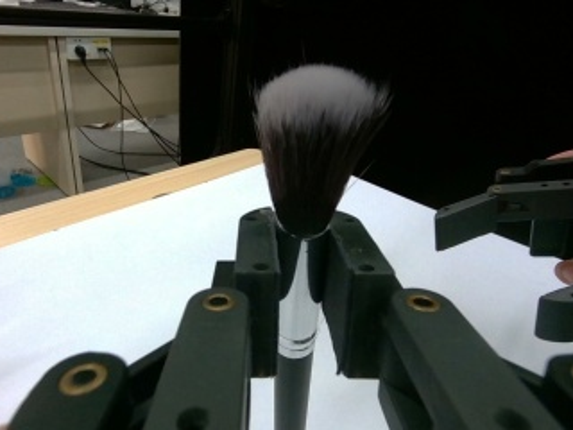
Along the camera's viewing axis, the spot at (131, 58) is 161 centimeters out.
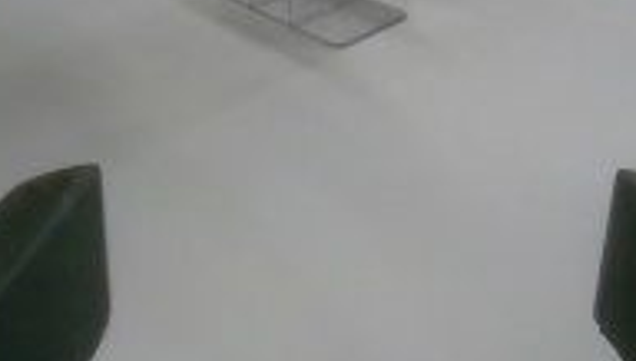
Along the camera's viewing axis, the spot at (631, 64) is 37 centimeters out.
